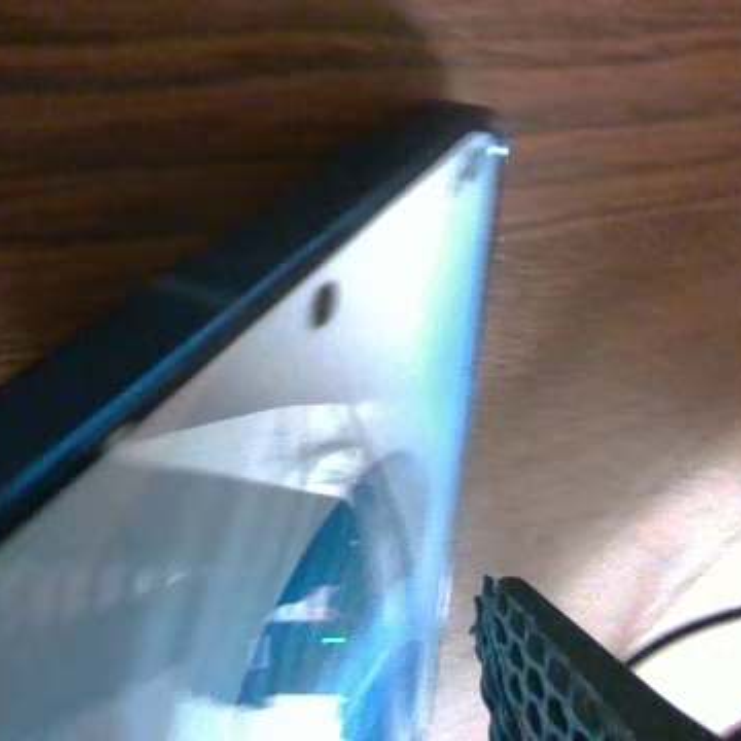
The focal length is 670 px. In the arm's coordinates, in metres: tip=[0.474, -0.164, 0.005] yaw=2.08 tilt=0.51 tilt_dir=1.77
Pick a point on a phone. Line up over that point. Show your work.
Phone: pixel (140, 558)
Spot straight below the gripper: (320, 585)
Gap right in the image ≈ -0.024 m
Gap up in the image ≈ 0.023 m
Image right, in the arm's axes = (cos(yaw), sin(yaw)) = (cos(2.08), sin(2.08)) = (-0.487, 0.873)
Image up, in the arm's axes = (-sin(yaw), cos(yaw)) = (-0.873, -0.487)
Move = gap right × image right + gap up × image up = -0.024 × (-0.487, 0.873) + 0.023 × (-0.873, -0.487) = (-0.008, -0.032) m
Goal = tip + move = (0.474, -0.164) + (-0.008, -0.032) = (0.466, -0.196) m
Length of the move = √((-0.008)² + (-0.032)²) = 0.033 m
Lined up already (within 0.02 m)? 0.033 ≥ 0.02, so no
